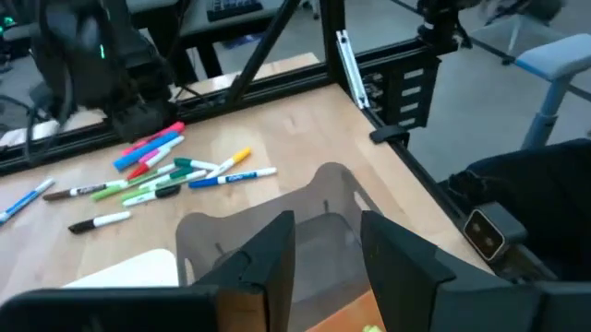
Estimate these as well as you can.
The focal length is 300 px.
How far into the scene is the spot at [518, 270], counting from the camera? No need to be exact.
29 cm
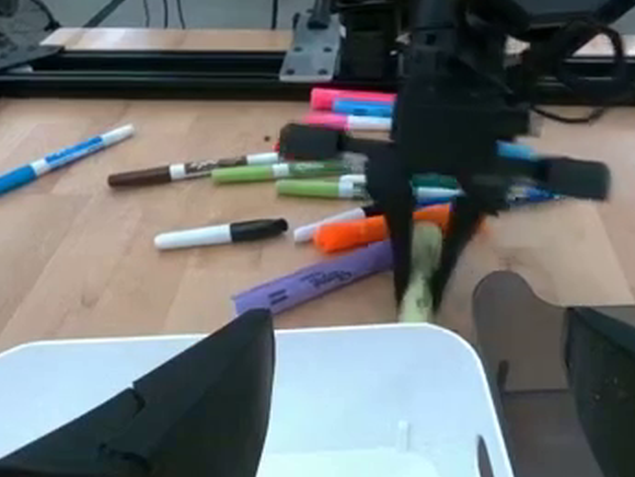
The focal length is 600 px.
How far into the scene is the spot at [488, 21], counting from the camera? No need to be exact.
27 cm
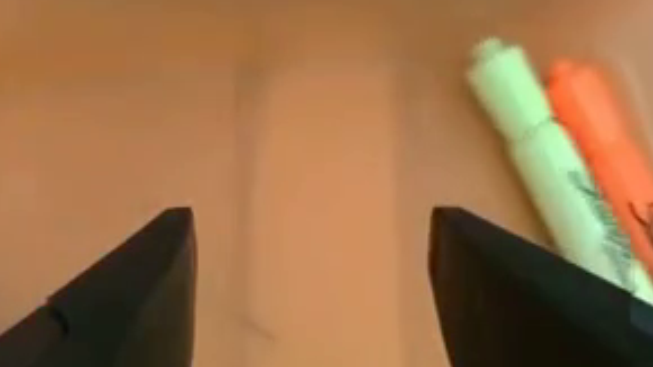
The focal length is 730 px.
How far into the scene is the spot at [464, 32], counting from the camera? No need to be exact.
22 cm
